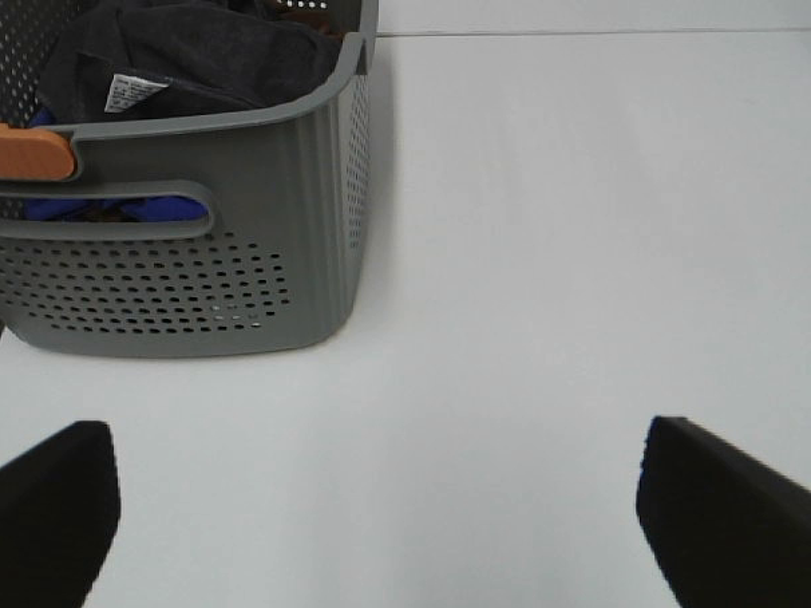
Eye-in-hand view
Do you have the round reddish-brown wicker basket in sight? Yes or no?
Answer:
no
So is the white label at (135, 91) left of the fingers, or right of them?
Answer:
left
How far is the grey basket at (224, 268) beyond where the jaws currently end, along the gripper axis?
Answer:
around 24.5 centimetres
